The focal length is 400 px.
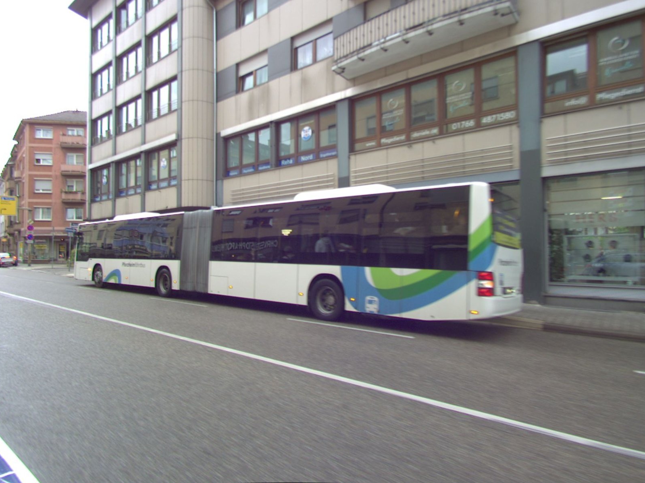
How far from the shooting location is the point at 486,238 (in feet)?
22.9

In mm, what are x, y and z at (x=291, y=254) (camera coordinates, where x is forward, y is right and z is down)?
(10514, -831, 332)

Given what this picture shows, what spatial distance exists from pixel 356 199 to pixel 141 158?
17.2 m

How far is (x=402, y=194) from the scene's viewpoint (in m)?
8.05

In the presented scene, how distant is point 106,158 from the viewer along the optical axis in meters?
24.4

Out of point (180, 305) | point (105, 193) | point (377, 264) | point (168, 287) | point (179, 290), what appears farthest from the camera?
point (105, 193)

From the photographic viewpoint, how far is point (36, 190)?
45.3m

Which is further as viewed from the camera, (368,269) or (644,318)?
(644,318)

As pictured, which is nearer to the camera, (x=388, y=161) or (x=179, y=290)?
(x=179, y=290)

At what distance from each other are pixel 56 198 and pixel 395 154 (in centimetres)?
4689

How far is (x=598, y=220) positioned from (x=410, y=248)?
581cm

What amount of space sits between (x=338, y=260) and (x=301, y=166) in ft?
26.7

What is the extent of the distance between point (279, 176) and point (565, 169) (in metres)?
10.0

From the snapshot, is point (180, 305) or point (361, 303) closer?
point (361, 303)

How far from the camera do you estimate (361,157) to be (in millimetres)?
14295

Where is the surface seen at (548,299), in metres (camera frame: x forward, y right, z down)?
(10.88, 5.81, 1.46)

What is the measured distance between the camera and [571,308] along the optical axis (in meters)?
10.2

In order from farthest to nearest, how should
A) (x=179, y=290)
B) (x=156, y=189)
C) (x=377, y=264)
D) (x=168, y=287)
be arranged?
(x=156, y=189)
(x=168, y=287)
(x=179, y=290)
(x=377, y=264)

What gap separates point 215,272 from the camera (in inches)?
443

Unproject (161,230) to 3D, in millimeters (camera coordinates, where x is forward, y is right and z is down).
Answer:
(14622, -6006, -408)

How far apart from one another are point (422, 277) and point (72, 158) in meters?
51.4

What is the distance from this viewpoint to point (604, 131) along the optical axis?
10218mm

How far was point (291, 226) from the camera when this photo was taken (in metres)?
12.6
